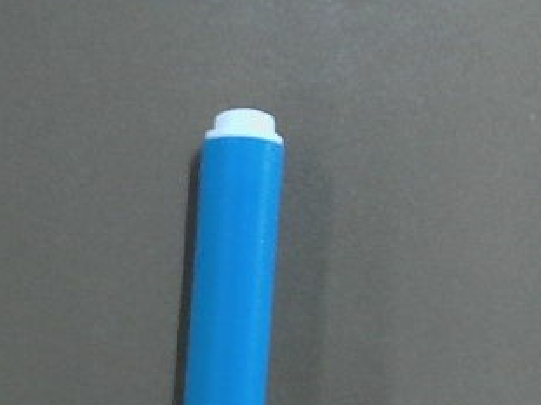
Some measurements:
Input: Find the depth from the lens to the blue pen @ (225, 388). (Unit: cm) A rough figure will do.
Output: about 15 cm
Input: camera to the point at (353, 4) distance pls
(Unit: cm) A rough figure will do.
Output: about 17 cm
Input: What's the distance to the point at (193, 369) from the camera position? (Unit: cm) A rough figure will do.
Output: about 15 cm
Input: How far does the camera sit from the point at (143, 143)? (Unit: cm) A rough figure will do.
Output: about 16 cm
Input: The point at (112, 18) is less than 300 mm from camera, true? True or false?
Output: true
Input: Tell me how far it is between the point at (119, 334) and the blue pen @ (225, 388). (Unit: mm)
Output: about 25 mm
